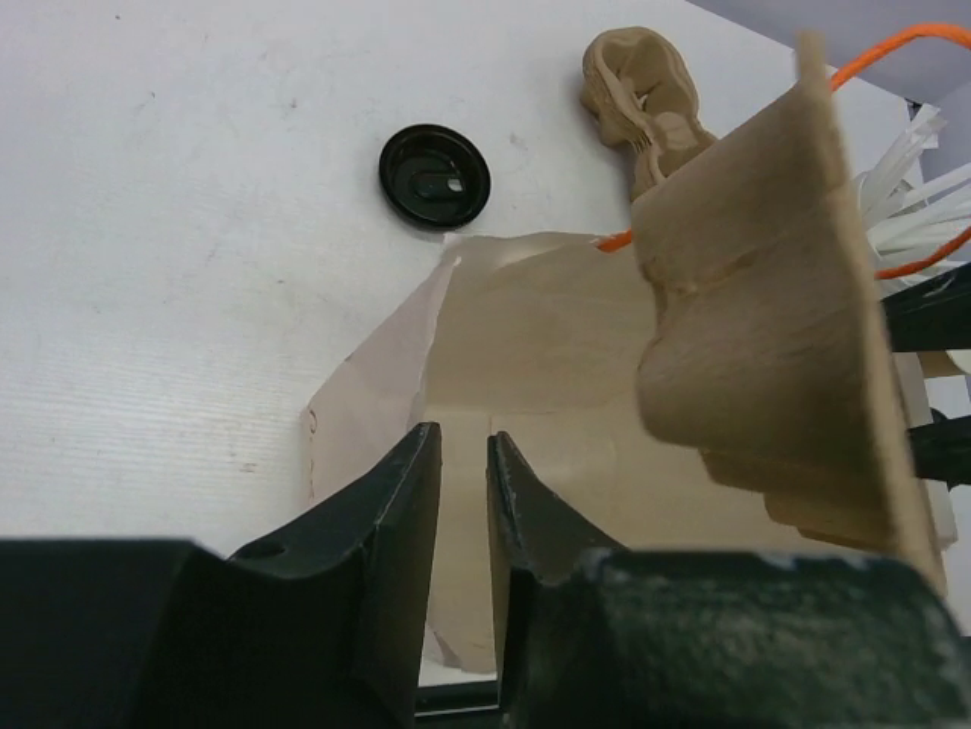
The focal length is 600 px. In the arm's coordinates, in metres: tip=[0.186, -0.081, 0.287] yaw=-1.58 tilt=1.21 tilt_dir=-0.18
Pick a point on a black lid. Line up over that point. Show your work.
Black lid: pixel (433, 173)
Going straight down, the gripper lands at: (307, 505)
Error right in the image ~ 0.075 m
Error up in the image ~ 0.267 m
Image right, in the arm's axes = (cos(yaw), sin(yaw)) = (cos(-1.58), sin(-1.58)) = (-0.009, -1.000)
Image up, in the arm's axes = (-sin(yaw), cos(yaw)) = (1.000, -0.009)
Move = error right * image right + error up * image up = 0.075 * (-0.009, -1.000) + 0.267 * (1.000, -0.009) = (0.266, -0.077) m
Target = tip + move = (0.186, -0.081) + (0.266, -0.077) = (0.452, -0.158) m
Length of the move = sqrt(0.266**2 + (-0.077)**2) = 0.277 m
Lined up before the move (within 0.02 m)? 0.277 >= 0.02, so no
